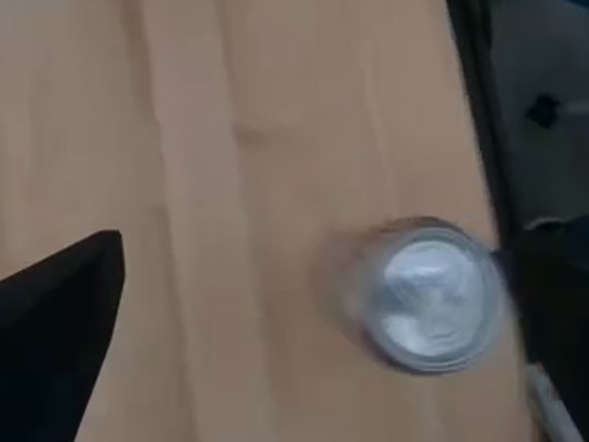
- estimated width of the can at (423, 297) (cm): 6.3
